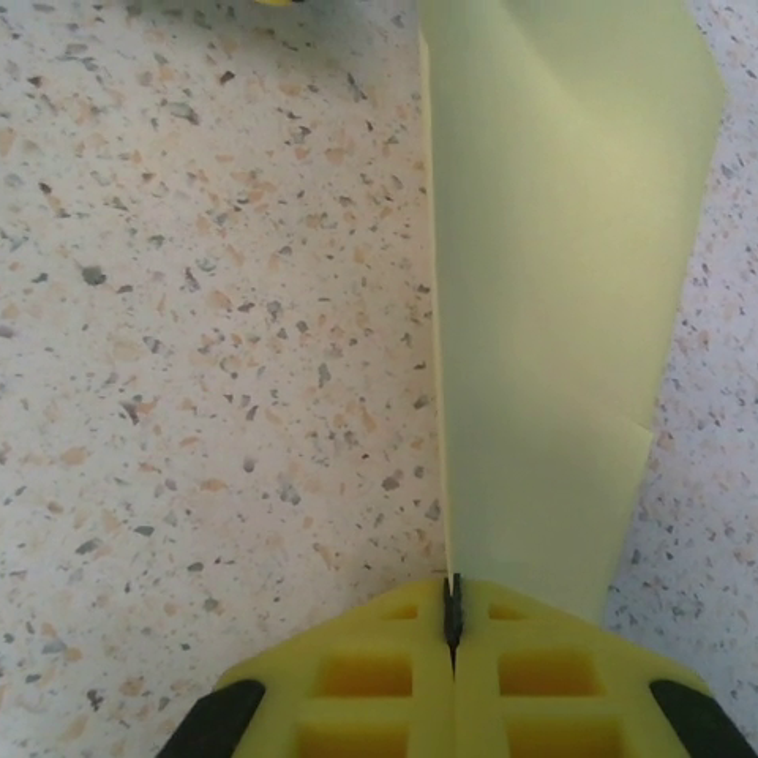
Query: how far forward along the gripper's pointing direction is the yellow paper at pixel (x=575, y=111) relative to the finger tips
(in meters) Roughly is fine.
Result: 0.10 meters.
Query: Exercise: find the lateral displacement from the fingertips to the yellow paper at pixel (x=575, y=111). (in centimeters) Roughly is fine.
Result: Right: 3 centimeters.
